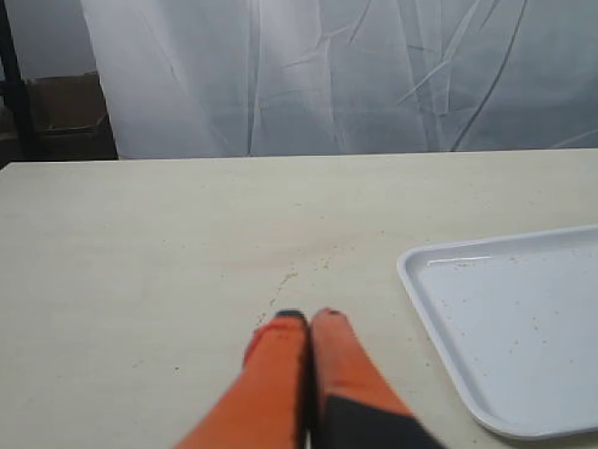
What's the distance to the surface at <272, 196> from the camera position? I need it in inches. No need to be exact. -> 25 in
I'm trying to figure out if the surface at <492, 337> or the surface at <180, 59> is closer to the camera. Which? -> the surface at <492, 337>
Give me the range from the camera to the surface at <472, 207>. I need it in inches. No need to be exact. -> 23 in
I'd like the distance from the camera to the surface at <152, 426>. I need it in inches. No need to be exact. -> 15 in
quick check: the surface at <51, 169> or the surface at <316, 334> closer to cam? -> the surface at <316, 334>
Based on this photo, what's the distance between the surface at <272, 196> and the surface at <492, 337>? I need it in inches. No need to be exact. -> 12 in
